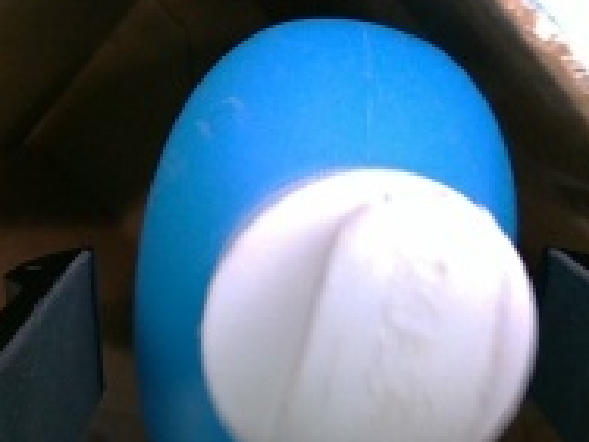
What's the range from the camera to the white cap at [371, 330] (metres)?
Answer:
The camera is separated from the white cap at [371, 330] by 0.082 meters.
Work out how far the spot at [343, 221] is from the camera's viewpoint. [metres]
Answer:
From the viewpoint of this photo, the spot at [343, 221] is 0.071 meters away.
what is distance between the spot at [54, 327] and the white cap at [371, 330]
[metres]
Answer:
The Euclidean distance from the spot at [54, 327] to the white cap at [371, 330] measures 0.039 meters.
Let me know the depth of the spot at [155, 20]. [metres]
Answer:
Relative to the camera, the spot at [155, 20] sits at a depth of 0.242 meters.
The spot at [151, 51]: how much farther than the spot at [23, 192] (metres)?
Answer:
The front-to-back separation from the spot at [23, 192] back to the spot at [151, 51] is 0.051 meters.
